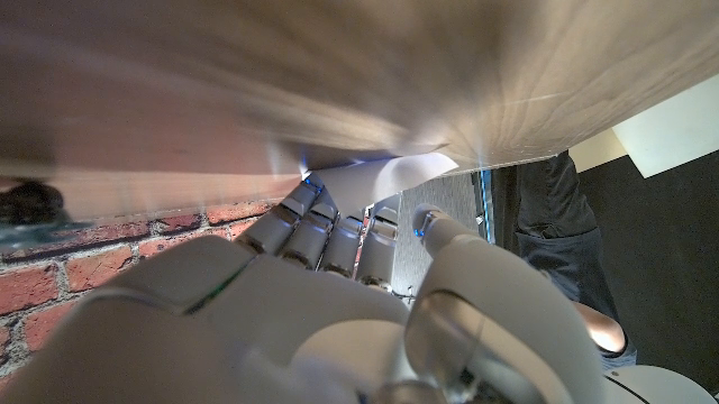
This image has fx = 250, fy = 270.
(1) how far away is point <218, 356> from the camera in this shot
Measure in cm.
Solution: Depth: 5.0 centimetres.
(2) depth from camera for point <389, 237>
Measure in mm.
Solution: Somewhere near 129 millimetres.
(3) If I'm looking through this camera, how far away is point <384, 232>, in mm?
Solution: Estimated at 129 millimetres.
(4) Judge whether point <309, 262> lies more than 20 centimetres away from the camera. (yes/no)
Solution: no
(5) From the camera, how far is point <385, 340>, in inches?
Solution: Depth: 2.4 inches.
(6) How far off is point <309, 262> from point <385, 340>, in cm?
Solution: 5.1 centimetres
